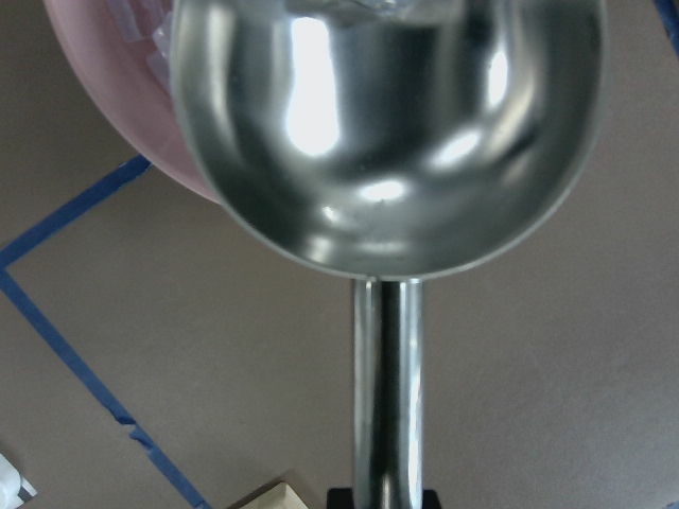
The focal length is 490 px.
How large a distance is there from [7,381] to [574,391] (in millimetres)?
358

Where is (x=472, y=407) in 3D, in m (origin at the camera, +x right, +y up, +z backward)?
(0.086, -0.101, -0.320)

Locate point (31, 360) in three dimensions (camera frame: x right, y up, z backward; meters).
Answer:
(-0.187, -0.065, -0.296)

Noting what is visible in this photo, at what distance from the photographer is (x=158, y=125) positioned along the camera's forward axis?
0.638 feet

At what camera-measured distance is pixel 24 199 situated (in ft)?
0.899

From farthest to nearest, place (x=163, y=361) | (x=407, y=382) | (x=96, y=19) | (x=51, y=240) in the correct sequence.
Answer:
(x=163, y=361) > (x=51, y=240) > (x=96, y=19) > (x=407, y=382)

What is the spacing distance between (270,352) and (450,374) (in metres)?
0.115

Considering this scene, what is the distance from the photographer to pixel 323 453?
32.2 cm

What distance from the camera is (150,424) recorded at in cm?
31.1

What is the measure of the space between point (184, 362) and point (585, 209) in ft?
0.852

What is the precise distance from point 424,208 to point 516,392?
239 millimetres

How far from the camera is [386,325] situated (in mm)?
114

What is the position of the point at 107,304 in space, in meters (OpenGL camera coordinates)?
(-0.138, -0.031, -0.291)

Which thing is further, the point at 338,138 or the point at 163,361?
the point at 163,361

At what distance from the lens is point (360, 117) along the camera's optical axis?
12.7 centimetres

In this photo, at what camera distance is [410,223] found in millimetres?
123

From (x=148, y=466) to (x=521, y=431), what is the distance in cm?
24.6

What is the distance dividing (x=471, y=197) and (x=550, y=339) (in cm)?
22.3

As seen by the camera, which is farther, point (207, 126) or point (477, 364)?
point (477, 364)

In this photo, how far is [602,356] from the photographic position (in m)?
0.316

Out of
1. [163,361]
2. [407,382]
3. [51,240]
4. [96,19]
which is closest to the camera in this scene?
[407,382]

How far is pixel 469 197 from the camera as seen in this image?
12.4 centimetres
